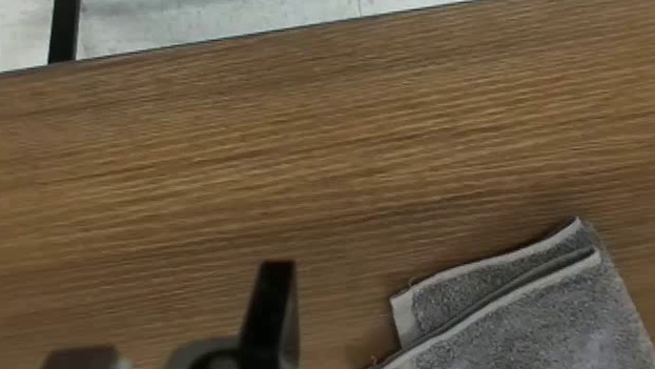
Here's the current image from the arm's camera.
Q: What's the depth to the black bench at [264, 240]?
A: I don't see a black bench.
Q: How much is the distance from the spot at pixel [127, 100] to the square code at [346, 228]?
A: I can't answer that: there isn't a square code in the photo.
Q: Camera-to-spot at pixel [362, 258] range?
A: 18.0 inches
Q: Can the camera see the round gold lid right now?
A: no
